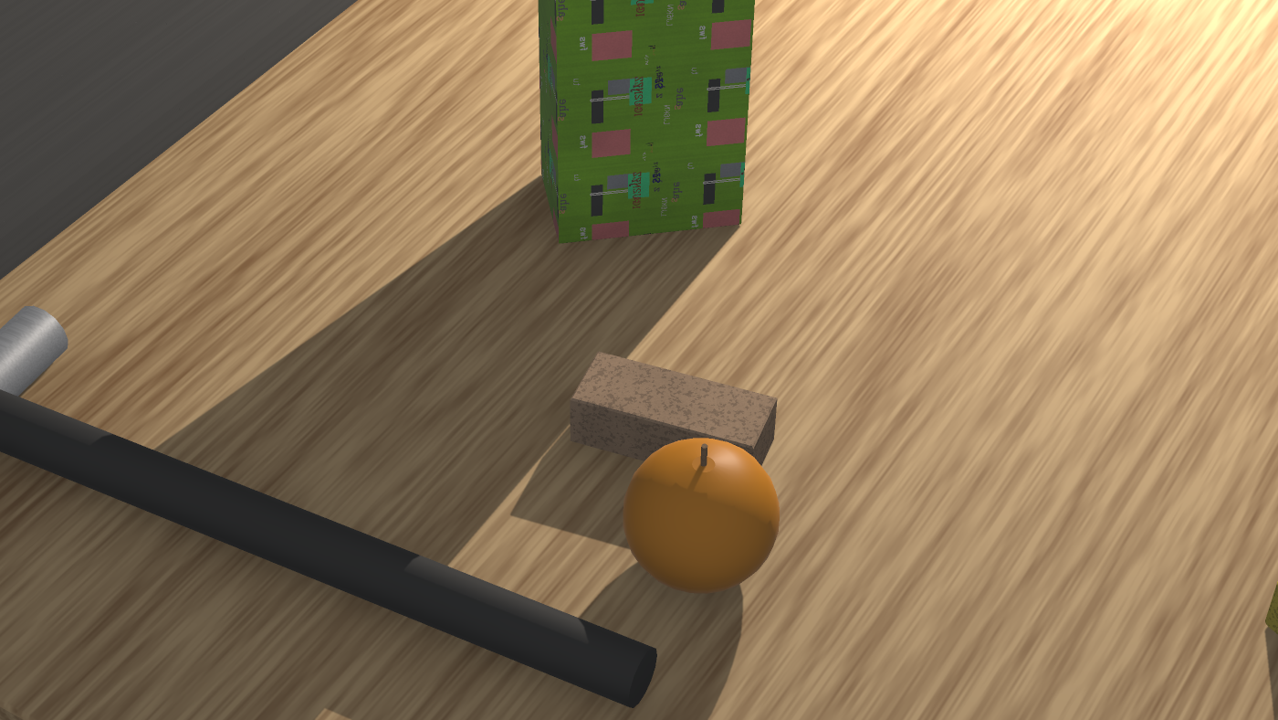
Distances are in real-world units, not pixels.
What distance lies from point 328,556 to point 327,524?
0.050 feet

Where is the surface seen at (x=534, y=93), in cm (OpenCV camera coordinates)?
(-5.4, -13.8, 114.5)

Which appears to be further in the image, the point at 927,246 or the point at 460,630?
the point at 927,246

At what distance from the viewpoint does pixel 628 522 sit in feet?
2.866

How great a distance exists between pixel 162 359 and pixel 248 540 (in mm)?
138

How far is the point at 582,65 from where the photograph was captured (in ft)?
3.237

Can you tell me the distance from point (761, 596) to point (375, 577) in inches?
6.14

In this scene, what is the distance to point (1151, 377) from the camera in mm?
992

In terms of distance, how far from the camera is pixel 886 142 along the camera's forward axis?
111.8cm

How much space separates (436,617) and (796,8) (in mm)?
482

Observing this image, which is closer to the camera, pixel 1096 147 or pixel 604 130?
pixel 604 130

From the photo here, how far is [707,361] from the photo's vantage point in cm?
99.6

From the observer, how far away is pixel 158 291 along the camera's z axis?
1025 millimetres

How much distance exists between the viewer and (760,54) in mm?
1174

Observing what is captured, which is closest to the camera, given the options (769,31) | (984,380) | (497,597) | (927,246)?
(497,597)

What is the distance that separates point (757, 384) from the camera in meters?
0.985

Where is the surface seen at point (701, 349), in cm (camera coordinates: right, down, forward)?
(2.8, -0.5, 100.1)

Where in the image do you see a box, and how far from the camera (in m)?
[665, 410], 0.934 m
